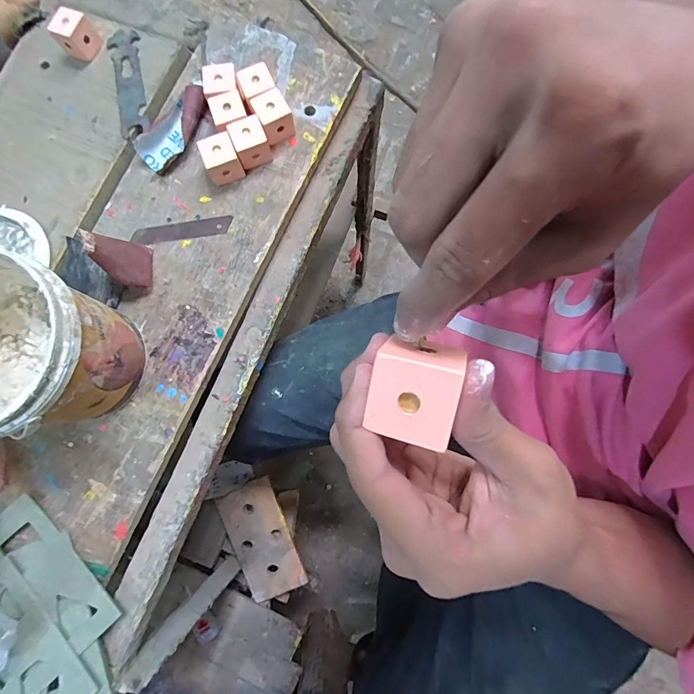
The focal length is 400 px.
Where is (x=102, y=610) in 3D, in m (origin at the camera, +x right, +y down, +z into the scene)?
(-0.208, 0.224, 0.337)

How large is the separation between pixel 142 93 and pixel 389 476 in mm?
475

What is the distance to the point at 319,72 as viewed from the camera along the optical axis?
418 millimetres

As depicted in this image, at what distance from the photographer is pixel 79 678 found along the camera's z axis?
32.7cm

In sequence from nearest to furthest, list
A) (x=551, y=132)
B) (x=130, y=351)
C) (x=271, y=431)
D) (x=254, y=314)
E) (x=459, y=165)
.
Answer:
(x=551, y=132) → (x=459, y=165) → (x=130, y=351) → (x=254, y=314) → (x=271, y=431)

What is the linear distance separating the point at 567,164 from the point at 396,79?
4.423 ft

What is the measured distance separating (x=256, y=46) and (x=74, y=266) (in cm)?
29.9

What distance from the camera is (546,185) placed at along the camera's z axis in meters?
0.092

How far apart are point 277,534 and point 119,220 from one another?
505mm

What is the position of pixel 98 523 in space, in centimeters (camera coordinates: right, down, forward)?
(-22.2, 15.7, 35.4)

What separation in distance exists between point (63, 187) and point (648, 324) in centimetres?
52.5

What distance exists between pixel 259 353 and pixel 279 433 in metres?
0.102

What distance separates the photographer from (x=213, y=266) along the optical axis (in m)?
0.389

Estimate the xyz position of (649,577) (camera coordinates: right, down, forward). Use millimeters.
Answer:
(177, 136, 233)

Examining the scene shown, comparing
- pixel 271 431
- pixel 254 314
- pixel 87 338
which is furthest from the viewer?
pixel 271 431

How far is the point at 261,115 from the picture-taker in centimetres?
37.8

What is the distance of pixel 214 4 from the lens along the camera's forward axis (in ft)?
4.035

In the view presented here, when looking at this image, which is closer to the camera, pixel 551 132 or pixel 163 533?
pixel 551 132

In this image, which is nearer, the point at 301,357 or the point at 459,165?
the point at 459,165

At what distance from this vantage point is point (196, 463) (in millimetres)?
378

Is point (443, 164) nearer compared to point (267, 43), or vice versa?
point (443, 164)

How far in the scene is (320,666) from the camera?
0.688 metres

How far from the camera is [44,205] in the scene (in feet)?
1.324
